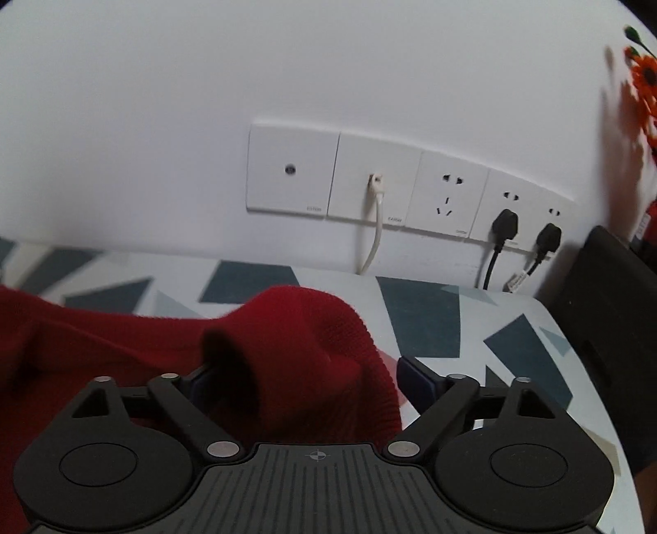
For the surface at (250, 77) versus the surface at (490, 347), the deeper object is the surface at (490, 347).
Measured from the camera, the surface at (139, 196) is 11.2 inches away.
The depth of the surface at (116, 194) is 11.1 inches.
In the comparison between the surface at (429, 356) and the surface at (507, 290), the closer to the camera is the surface at (429, 356).
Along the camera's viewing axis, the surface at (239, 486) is 1.8 inches out.
